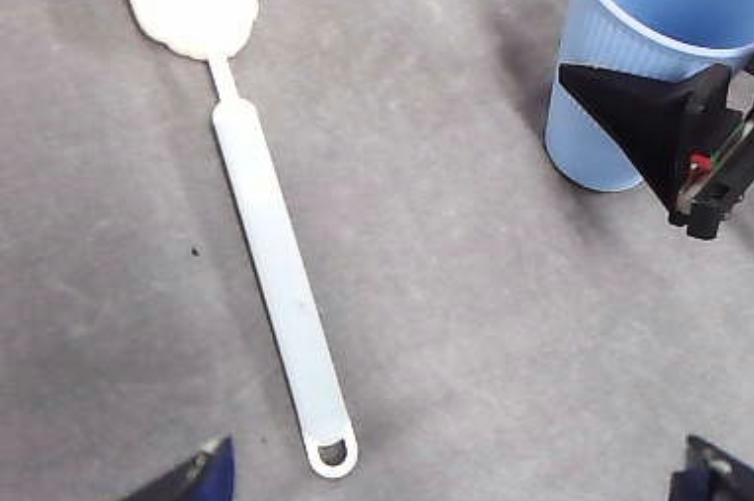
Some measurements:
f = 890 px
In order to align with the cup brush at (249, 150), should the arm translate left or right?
left
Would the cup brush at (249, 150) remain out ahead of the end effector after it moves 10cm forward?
yes
